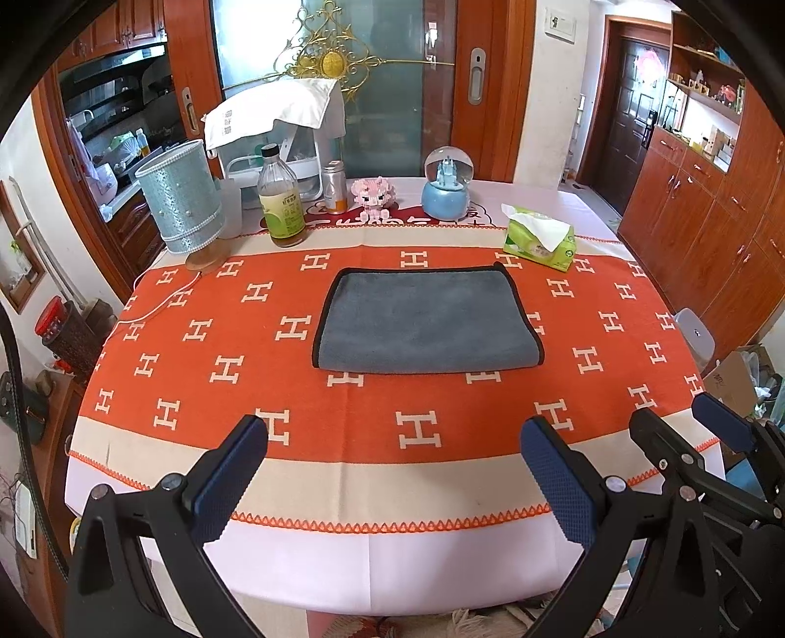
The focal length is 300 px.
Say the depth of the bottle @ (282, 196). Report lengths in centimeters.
Approximately 45.8 centimeters.
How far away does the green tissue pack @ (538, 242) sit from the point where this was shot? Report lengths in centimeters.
Depth: 46.6 centimeters.
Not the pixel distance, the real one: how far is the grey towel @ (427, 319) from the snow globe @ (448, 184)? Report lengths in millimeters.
My estimate is 312 millimeters.
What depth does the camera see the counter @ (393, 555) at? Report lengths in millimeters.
The depth is 244 millimeters.
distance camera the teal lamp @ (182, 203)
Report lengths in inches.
It's 14.9 inches away.
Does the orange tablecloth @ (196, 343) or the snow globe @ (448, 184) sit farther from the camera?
I think the snow globe.
